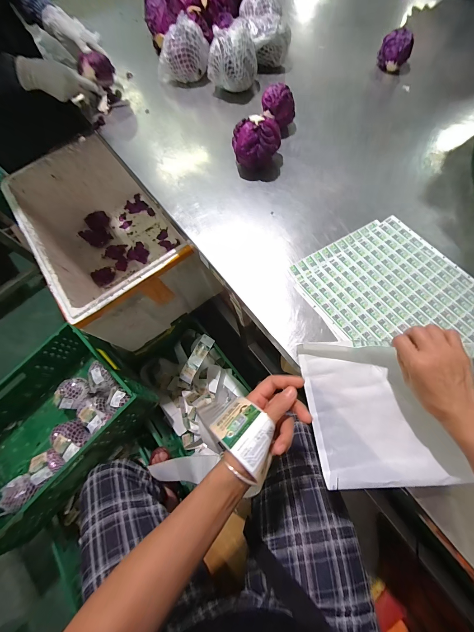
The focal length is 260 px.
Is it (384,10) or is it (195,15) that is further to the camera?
(384,10)

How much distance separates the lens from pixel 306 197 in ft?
1.908

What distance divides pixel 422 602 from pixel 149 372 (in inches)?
48.19

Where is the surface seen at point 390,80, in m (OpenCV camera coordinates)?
(0.429, -0.657, 0.698)

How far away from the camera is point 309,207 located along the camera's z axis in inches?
22.53

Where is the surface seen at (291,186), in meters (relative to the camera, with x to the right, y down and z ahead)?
(0.127, -0.301, 0.593)

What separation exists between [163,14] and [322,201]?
0.759 m

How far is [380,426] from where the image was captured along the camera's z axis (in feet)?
1.361

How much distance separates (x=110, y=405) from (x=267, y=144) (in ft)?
2.998

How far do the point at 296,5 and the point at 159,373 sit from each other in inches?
59.88

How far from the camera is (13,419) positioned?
3.425ft

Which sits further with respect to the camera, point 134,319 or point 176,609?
point 134,319

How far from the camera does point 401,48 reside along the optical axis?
2.135 ft

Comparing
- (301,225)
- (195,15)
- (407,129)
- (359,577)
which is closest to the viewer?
(359,577)

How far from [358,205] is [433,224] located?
6.35 inches

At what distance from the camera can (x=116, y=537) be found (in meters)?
0.478

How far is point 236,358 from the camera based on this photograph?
110.5cm

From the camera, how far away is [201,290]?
912 mm

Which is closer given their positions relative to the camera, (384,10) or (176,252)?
(176,252)

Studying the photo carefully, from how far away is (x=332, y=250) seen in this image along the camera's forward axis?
528 millimetres

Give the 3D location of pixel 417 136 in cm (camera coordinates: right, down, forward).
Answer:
(44.5, -44.3, 61.9)

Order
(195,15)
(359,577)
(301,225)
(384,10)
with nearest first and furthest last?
(359,577) < (301,225) < (195,15) < (384,10)

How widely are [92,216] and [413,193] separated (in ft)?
3.824
